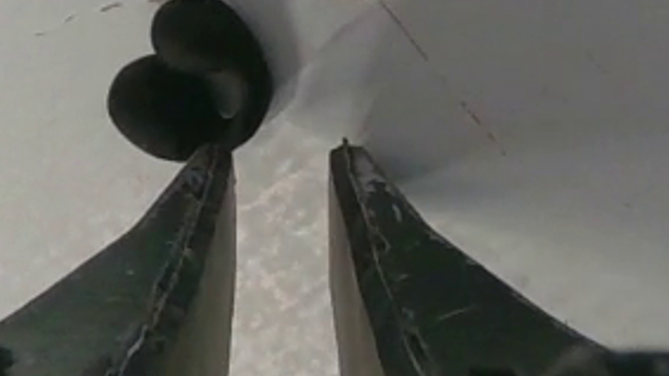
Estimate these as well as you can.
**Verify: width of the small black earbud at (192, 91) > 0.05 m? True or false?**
false

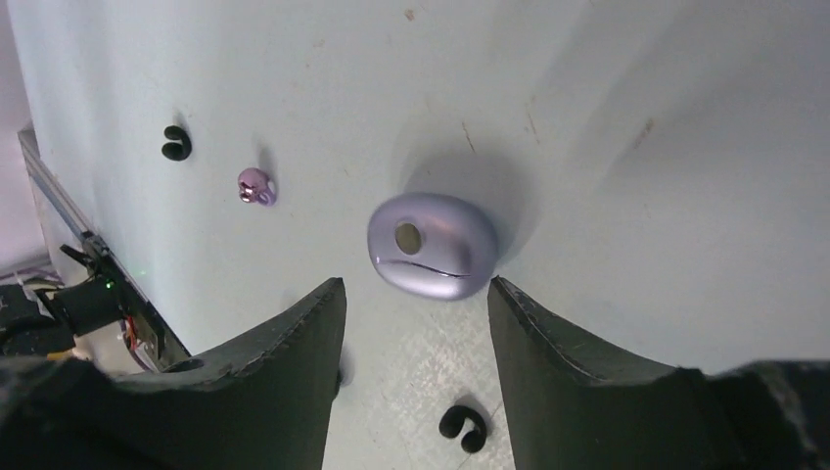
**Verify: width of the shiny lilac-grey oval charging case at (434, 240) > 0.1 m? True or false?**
false

